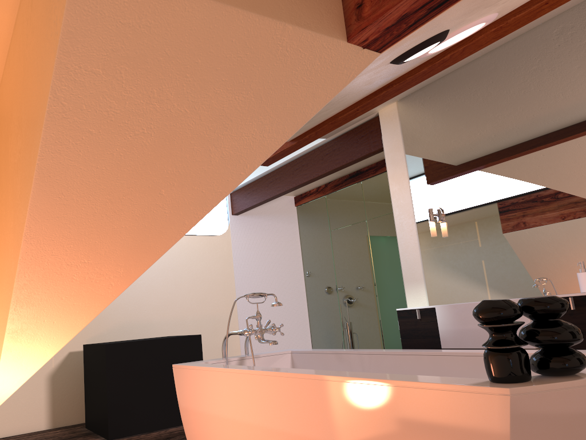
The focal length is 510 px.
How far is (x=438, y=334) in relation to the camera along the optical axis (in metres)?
3.31

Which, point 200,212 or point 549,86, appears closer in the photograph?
point 200,212

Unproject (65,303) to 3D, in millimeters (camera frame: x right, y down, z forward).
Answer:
(-795, 222, 1772)

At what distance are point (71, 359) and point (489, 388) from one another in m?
4.81

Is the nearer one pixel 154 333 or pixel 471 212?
pixel 471 212

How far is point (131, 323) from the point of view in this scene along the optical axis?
217 inches

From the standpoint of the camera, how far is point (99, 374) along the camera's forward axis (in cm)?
440

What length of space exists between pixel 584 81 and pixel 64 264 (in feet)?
9.64

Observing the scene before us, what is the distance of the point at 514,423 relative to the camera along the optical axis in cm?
118

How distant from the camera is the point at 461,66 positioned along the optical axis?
12.0 feet

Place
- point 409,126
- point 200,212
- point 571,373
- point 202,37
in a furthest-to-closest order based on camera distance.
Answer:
point 409,126 > point 200,212 > point 571,373 > point 202,37

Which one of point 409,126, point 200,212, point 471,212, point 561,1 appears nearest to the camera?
point 200,212

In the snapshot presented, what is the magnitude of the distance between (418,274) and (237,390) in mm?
2114

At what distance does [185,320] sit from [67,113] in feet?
16.0

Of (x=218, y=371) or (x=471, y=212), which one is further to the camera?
(x=471, y=212)

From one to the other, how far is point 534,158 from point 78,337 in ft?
14.7

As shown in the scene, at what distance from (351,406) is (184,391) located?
54.0 inches

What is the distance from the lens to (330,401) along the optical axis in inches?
67.8

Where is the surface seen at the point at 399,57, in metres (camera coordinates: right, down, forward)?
(0.40, -0.68, 1.88)

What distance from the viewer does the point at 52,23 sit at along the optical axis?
44.2 inches

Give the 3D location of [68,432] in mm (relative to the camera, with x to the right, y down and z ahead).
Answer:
(-2049, 1759, 4638)

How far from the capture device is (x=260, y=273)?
6.55 metres

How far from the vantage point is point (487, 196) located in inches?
135
